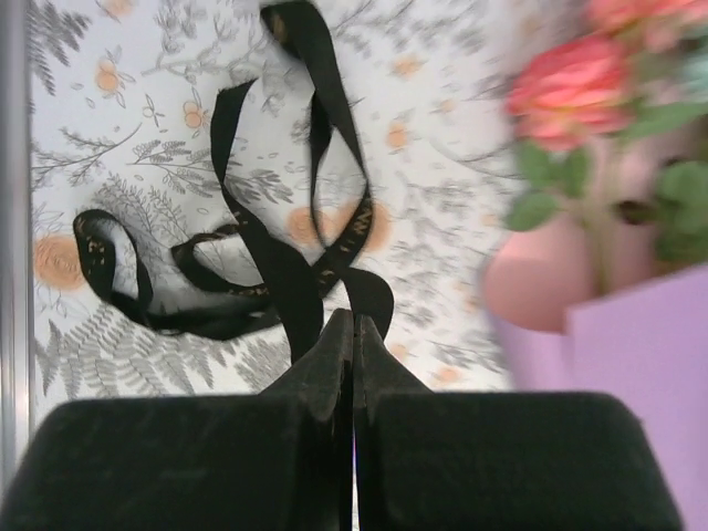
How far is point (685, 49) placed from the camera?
26.1cm

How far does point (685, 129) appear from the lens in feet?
1.050

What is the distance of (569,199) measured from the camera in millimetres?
326

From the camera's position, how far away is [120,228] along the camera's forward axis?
11.93 inches

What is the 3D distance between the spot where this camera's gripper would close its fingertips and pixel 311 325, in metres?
0.179

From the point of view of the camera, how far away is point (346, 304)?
1.091 ft

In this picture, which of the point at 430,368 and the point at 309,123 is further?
the point at 430,368

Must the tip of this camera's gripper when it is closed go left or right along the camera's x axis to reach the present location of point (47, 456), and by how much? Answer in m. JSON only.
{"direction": "left", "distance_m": 0.023}

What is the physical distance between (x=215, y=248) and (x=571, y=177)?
268 millimetres

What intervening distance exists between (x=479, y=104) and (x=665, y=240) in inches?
7.10

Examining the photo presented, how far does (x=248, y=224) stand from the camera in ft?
1.016

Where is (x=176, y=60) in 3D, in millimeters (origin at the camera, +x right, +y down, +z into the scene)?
(-114, -135, 282)

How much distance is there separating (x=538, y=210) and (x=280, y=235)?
194mm

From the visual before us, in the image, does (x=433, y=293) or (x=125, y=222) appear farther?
(x=433, y=293)

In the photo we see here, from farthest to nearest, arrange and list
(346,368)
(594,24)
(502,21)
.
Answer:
(502,21), (594,24), (346,368)

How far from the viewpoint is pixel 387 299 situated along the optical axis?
33.5 centimetres

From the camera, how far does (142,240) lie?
0.307 m

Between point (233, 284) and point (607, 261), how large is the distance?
29.2 cm

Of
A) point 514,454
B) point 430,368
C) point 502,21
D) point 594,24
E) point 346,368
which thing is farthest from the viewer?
point 430,368

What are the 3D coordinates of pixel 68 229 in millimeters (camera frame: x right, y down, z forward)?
(-197, -26, 300)

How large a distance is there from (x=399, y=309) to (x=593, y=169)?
179 mm

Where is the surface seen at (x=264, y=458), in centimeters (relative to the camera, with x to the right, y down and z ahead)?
(-0.7, 1.5, 3.4)

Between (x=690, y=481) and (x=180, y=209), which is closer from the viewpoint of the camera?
(x=180, y=209)

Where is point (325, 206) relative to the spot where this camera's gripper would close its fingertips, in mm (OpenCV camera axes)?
(-19, -62, 164)

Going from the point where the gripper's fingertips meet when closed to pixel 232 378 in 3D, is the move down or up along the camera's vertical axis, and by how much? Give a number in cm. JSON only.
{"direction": "down", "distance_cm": 6.9}

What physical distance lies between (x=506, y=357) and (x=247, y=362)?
0.207 m

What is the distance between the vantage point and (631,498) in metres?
0.029
